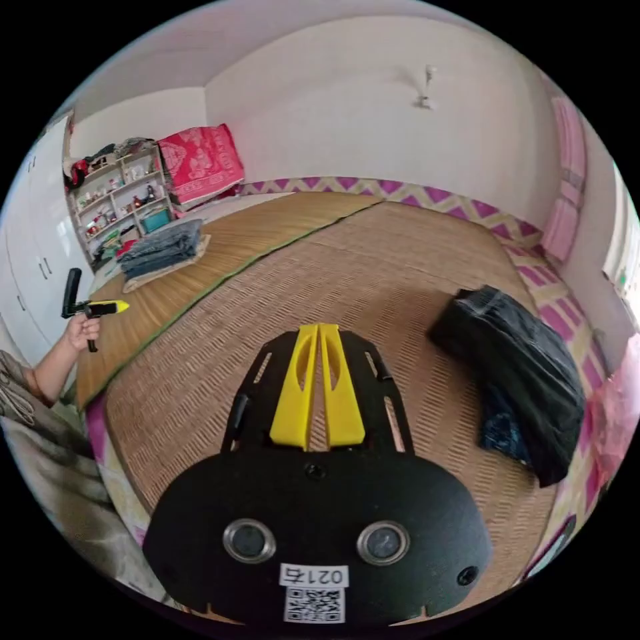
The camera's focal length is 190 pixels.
Query: The surface at (446, 427) and the surface at (319, 196): which one is nearer to the camera?
Result: The surface at (446, 427).
Query: Depth estimate for the surface at (173, 436), please.
Result: 24.2 cm.
Query: distance camera the surface at (267, 315)
Result: 46.6 cm.
Query: What depth would a depth sensor at the camera report for the surface at (243, 277)?
Result: 60.6 cm.
